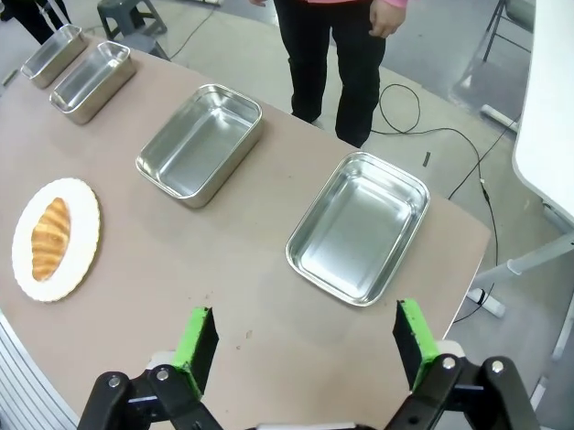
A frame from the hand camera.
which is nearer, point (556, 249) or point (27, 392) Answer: point (27, 392)
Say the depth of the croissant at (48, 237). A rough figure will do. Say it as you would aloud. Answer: forty-four centimetres
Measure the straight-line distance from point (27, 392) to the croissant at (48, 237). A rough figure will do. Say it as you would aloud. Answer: forty-two centimetres
